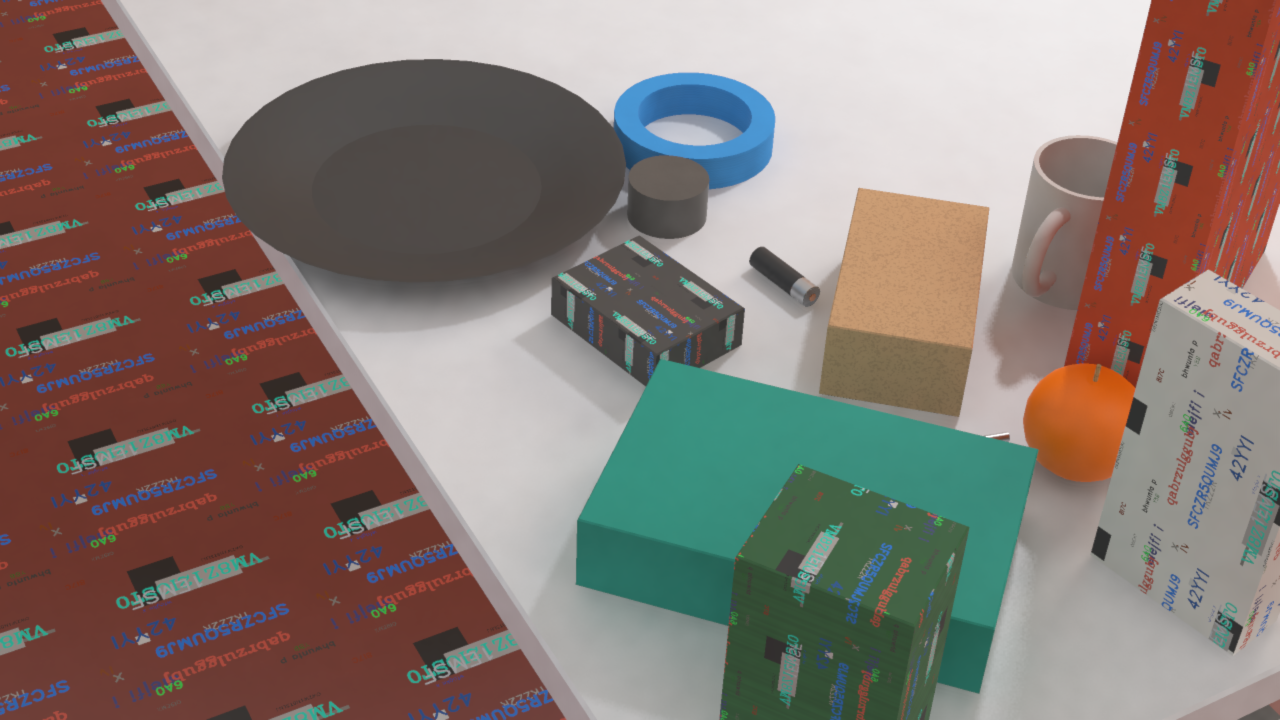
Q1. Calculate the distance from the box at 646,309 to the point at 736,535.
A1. 20.3 centimetres

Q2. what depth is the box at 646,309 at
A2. 105.1 centimetres

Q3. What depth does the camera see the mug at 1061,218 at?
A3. 106.4 centimetres

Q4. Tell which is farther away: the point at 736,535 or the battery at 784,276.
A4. The battery at 784,276

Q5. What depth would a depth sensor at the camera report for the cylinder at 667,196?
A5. 113.9 centimetres

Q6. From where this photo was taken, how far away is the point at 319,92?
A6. 123.5 centimetres

